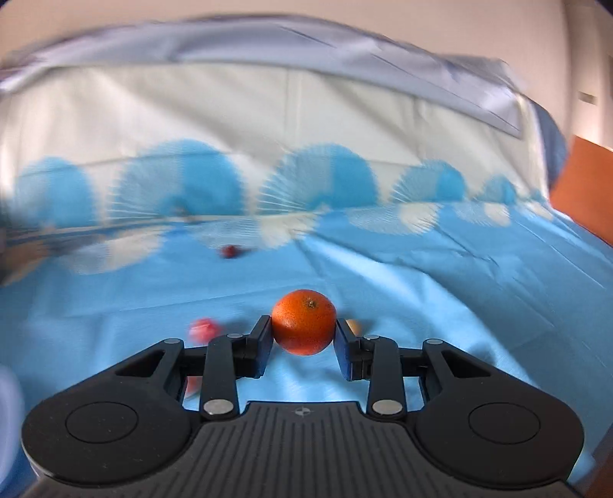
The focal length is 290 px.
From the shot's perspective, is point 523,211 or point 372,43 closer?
point 372,43

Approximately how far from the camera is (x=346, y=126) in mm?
547

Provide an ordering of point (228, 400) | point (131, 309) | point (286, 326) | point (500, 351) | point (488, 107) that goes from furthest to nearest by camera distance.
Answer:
1. point (488, 107)
2. point (131, 309)
3. point (500, 351)
4. point (286, 326)
5. point (228, 400)

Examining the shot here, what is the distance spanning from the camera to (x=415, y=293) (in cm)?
36.5

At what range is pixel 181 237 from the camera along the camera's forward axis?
1.585ft

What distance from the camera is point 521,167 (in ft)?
2.43

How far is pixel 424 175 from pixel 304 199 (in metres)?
0.31

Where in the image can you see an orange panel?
(582,192)

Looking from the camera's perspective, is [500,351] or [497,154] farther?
[497,154]

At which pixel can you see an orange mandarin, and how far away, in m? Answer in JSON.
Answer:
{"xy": [304, 322], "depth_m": 0.123}

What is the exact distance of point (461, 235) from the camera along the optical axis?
0.55 meters

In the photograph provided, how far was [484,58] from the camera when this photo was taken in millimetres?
669

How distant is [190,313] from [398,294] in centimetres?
26.9

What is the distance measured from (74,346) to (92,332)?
3.2cm

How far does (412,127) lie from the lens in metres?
0.59

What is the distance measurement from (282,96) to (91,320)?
501mm

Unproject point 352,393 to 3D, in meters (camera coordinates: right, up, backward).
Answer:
(0.044, -0.126, -0.241)

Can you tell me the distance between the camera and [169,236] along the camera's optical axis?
48.2 centimetres

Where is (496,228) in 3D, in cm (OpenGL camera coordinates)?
(47.2, 6.9, -59.1)
